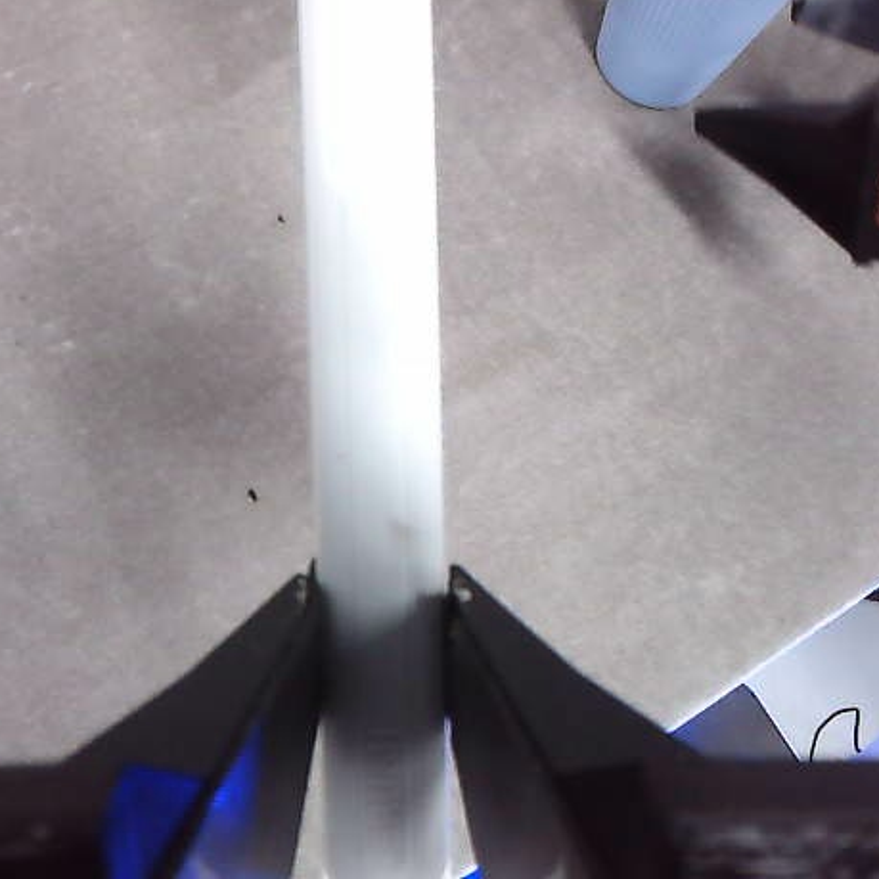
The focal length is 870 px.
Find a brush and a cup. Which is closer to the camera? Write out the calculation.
Brush: pixel (372, 286), depth ≈ 11.5 cm
Cup: pixel (692, 27), depth ≈ 35.0 cm
Comparison: 11.5 < 35.0
Answer: brush
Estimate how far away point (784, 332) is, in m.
0.382
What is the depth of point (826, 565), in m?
0.350
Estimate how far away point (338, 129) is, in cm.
11.5
